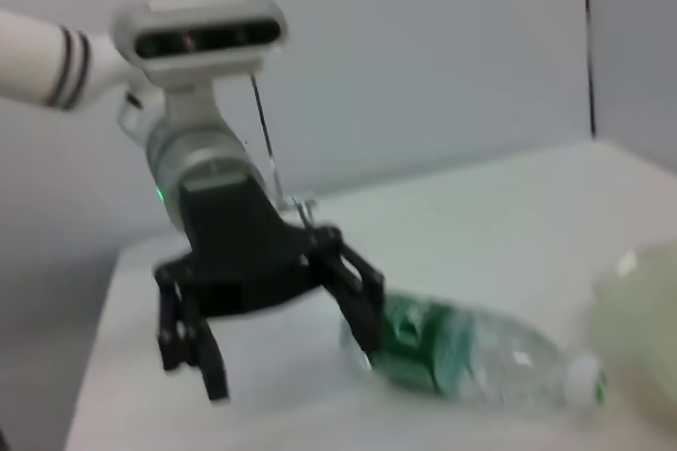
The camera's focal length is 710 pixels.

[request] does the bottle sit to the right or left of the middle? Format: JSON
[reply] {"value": "right"}
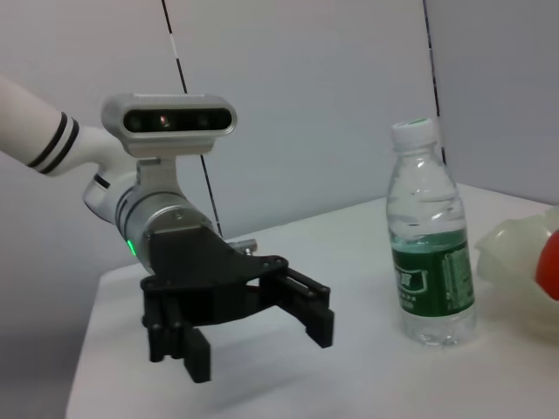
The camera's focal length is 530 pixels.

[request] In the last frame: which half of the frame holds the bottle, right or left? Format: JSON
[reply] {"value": "right"}
